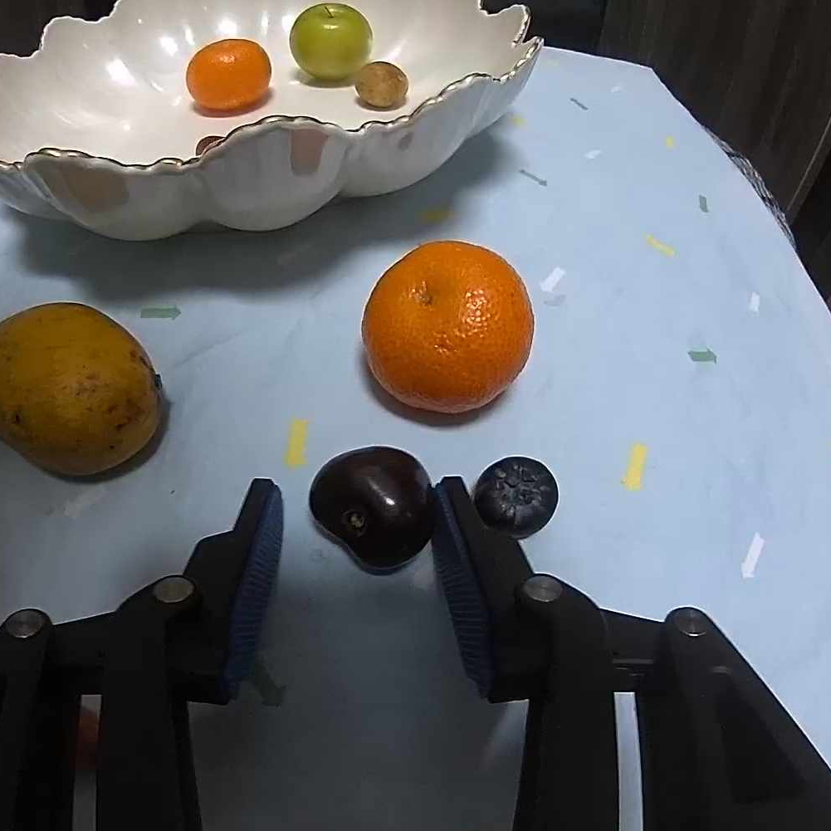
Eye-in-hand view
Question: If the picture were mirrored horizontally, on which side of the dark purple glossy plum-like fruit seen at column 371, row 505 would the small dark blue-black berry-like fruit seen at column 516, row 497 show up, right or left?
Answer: left

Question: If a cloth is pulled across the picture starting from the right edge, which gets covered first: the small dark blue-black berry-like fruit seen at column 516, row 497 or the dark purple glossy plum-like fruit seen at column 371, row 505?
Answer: the small dark blue-black berry-like fruit

